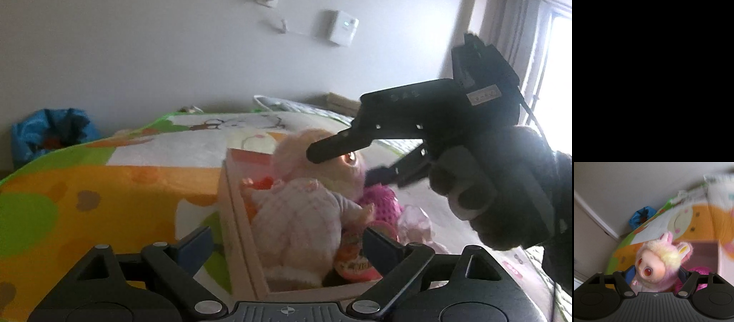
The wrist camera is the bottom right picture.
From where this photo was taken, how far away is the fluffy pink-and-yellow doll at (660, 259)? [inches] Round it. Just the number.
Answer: 5
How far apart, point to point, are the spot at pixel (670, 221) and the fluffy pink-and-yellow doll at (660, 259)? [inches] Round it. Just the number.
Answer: 10
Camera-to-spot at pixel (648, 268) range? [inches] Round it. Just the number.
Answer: 5
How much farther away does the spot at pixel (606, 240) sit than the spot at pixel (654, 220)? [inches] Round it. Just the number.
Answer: 38
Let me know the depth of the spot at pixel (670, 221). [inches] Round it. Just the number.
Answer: 13
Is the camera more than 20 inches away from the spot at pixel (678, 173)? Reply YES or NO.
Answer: YES.
